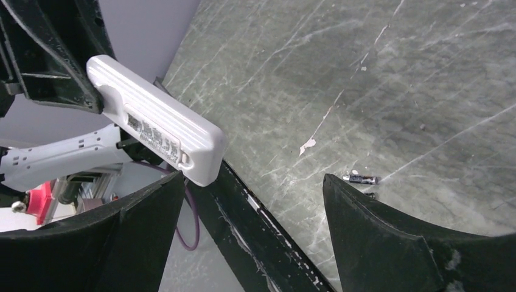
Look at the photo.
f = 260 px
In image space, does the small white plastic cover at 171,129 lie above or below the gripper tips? The small white plastic cover at 171,129 appears above the gripper tips in the frame.
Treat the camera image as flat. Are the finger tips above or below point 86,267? In the camera image, the finger tips are above point 86,267.
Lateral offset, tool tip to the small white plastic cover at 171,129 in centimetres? About 5.4 centimetres left, I think.
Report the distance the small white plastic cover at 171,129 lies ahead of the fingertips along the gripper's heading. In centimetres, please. Roughly 3.6 centimetres.
